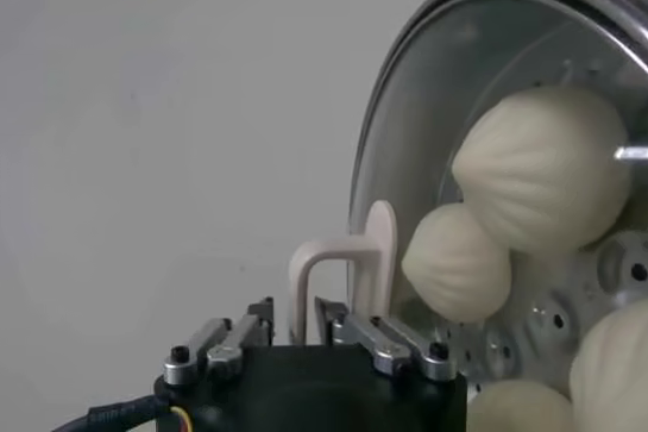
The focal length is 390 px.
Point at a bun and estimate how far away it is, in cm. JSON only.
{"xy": [541, 170], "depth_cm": 16.9}
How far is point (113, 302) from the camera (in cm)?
53.5
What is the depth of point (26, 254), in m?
0.519
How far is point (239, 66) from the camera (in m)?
0.489
